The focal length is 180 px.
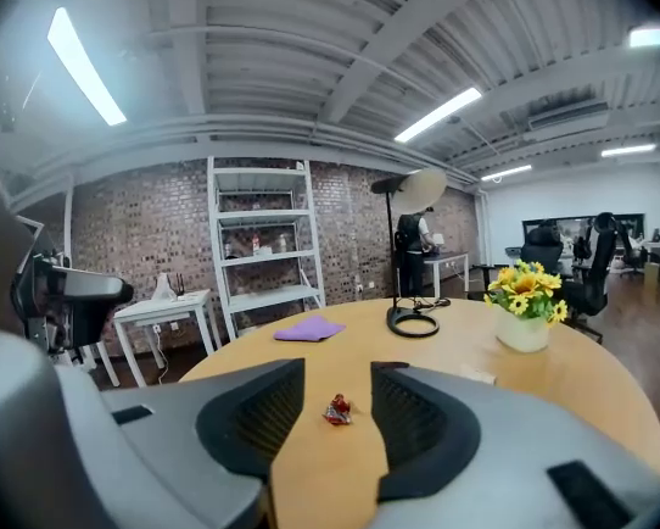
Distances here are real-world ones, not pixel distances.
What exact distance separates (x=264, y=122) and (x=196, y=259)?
1797mm

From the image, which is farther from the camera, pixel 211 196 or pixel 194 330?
pixel 194 330

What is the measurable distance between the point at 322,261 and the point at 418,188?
220.9 cm

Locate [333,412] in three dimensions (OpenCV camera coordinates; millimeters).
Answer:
(3, 222, 229)

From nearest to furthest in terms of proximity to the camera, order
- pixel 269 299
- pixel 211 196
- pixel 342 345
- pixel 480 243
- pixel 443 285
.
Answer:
pixel 342 345, pixel 211 196, pixel 269 299, pixel 443 285, pixel 480 243

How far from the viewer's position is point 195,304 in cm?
124.0

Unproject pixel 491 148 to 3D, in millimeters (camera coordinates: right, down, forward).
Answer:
(2885, -2148, 2330)

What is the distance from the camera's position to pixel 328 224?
261.7 cm

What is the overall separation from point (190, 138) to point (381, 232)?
3171mm

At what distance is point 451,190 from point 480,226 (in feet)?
5.455

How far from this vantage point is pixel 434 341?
0.391 meters

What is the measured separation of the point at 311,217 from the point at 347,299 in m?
1.410

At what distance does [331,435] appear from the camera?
195 mm

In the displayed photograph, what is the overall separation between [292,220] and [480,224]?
5.489m

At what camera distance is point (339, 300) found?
8.765ft

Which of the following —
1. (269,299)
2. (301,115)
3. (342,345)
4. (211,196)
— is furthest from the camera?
(301,115)

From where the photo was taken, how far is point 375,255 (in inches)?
116.36

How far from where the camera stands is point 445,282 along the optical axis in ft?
12.161

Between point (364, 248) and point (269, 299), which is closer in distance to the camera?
point (269, 299)

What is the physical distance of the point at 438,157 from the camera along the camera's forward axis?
3.520 m

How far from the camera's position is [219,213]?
1.450 m

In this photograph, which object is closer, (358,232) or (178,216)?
(178,216)

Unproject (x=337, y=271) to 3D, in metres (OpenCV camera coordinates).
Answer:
(0.115, 0.097, 2.670)
